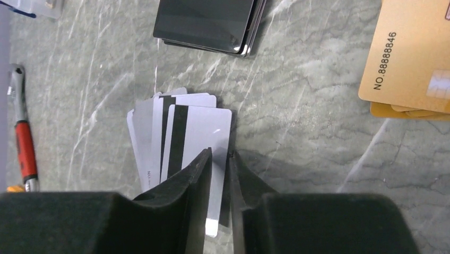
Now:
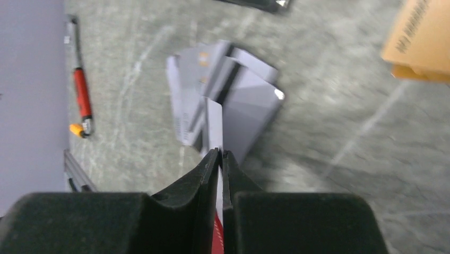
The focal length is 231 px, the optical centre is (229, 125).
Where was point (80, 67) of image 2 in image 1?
[24, 120]
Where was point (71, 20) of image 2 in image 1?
[16, 70]
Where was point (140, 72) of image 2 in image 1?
[96, 123]
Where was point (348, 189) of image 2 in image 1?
hidden
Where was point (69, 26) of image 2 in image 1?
[12, 76]
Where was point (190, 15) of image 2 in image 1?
[151, 61]
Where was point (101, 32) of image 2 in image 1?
[51, 81]
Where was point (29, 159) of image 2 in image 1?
out of view
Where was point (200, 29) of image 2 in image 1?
[163, 75]
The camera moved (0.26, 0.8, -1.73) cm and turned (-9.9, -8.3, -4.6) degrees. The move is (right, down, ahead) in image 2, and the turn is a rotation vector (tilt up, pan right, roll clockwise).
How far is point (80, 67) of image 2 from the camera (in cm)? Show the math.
In image 1: (24, 120)
Lens distortion: small
Without the rotation = (24, 120) rotated by (9.9, 8.3, 4.6) degrees = (76, 68)
Shift in x = 76 − 80 = -4 px, too small to triangulate
Depth ≈ 46.3 cm
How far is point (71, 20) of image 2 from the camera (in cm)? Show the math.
In image 1: (16, 70)
Lens distortion: small
Without the rotation = (16, 70) rotated by (9.9, 8.3, 4.6) degrees = (67, 19)
Shift in x = 67 − 71 = -4 px, too small to triangulate
Depth ≈ 46.2 cm
